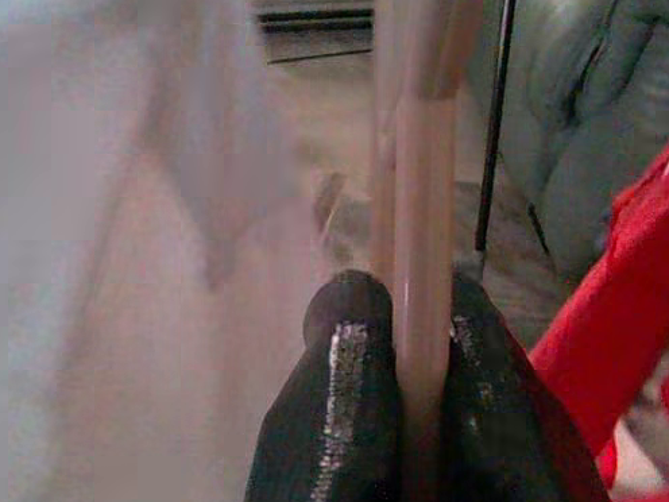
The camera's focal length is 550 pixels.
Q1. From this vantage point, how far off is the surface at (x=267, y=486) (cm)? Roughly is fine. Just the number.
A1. 6

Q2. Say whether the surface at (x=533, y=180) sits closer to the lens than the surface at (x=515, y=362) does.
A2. Nope

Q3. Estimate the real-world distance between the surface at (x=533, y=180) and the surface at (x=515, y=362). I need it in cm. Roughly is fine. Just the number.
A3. 91

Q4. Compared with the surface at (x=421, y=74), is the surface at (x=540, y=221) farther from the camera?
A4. Yep

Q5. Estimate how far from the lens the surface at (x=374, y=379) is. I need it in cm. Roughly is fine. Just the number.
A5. 6

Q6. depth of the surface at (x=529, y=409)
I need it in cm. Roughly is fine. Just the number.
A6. 6

